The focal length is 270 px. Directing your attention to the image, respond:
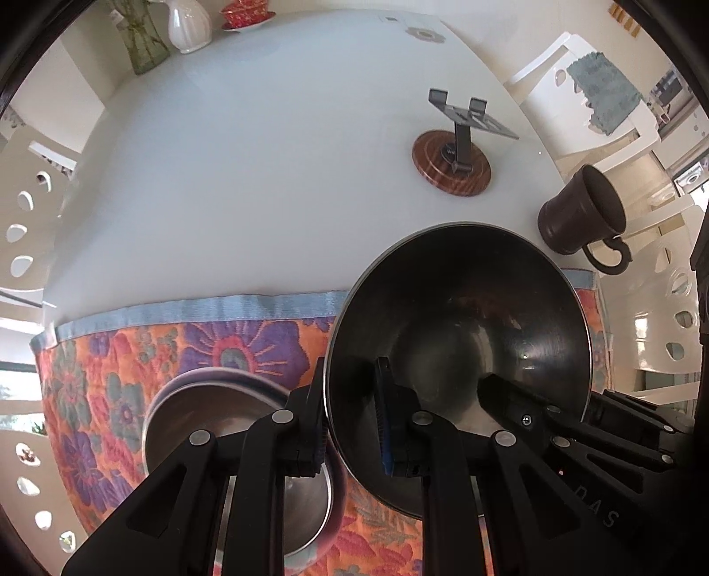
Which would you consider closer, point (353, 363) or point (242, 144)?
point (353, 363)

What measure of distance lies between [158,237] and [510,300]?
31.1cm

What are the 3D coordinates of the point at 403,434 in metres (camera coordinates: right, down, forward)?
(0.016, 0.042, 0.074)

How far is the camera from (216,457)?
0.205 ft

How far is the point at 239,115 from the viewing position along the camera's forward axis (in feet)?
0.887

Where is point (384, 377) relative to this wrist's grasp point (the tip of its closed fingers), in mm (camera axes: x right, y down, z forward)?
(13, -2, -26)

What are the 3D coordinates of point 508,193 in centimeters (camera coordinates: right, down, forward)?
(18.1, -11.8, 26.2)

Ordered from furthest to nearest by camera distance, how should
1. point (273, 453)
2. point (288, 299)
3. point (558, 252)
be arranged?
point (558, 252) > point (288, 299) > point (273, 453)

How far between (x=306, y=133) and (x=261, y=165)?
0.213 feet

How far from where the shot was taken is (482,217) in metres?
0.251

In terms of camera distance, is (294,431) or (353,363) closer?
(294,431)

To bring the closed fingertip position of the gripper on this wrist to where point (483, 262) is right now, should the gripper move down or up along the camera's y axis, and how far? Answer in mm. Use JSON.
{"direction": "up", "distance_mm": 51}

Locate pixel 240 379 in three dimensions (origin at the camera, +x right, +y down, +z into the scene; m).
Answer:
(-0.066, 0.050, 0.147)

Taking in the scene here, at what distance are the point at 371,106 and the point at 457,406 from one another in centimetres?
33.3

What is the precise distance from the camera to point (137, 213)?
9.22 inches

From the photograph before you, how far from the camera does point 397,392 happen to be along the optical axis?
9.5cm

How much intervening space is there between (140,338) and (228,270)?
0.114 meters

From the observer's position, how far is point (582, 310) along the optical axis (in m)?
0.096

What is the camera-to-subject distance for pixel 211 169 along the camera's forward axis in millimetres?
249

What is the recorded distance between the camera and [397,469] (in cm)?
6.6

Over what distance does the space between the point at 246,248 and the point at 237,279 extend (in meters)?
0.029

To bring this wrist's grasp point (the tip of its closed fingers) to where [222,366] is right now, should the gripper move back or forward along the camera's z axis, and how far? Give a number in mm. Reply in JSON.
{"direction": "forward", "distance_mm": 68}

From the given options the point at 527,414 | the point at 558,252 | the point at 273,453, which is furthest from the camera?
the point at 558,252

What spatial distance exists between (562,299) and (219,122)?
38.9 centimetres

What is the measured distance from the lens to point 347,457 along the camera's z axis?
0.091m

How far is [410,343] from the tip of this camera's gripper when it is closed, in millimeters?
37

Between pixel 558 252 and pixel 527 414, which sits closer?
pixel 527 414
